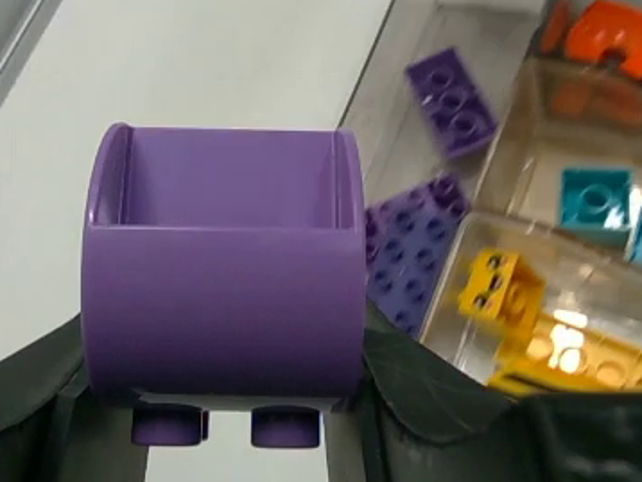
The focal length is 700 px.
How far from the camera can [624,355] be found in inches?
12.81

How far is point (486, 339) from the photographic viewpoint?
1.135 ft

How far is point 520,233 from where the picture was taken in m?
0.305

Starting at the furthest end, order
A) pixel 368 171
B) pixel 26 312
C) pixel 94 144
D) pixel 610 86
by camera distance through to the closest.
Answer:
pixel 94 144 → pixel 26 312 → pixel 368 171 → pixel 610 86

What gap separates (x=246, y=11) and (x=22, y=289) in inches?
9.48

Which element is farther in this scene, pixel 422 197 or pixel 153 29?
pixel 153 29

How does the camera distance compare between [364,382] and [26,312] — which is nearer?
[364,382]

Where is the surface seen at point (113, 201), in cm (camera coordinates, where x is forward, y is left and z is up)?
(8.3, 2.5, 0.5)

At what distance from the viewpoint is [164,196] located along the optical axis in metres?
0.089

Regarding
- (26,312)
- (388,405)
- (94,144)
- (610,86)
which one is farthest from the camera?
(94,144)

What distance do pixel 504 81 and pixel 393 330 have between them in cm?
32.2

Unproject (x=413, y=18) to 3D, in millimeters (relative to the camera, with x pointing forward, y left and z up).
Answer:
(418, -55, 133)

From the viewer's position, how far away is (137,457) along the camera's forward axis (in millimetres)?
123

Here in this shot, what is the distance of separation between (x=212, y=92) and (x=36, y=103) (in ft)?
0.483

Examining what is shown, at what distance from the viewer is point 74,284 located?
43.7cm

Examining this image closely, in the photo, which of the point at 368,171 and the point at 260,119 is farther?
the point at 260,119

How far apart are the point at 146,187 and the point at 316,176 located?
22mm

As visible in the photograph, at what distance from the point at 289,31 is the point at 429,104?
0.123 meters

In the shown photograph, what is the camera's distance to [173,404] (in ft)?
0.279

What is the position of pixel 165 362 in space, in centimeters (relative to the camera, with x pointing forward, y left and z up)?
(7.8, 1.7, -1.4)

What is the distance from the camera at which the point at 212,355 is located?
0.257 feet

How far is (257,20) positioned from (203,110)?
0.074 metres

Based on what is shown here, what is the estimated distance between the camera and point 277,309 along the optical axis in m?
0.077
